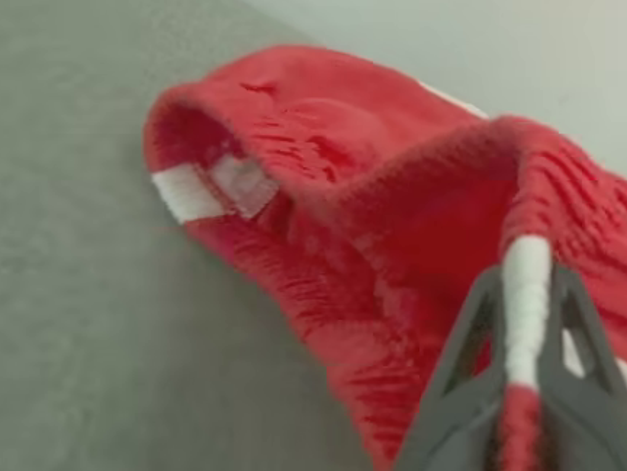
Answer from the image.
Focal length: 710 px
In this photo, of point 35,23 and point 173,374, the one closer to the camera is point 173,374.
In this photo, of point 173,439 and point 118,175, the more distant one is point 118,175.
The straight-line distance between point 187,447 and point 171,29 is one hundred ninety-eight millimetres.
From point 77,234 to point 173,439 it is sixty-six millimetres.
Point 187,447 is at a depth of one hundred eighty-seven millimetres.
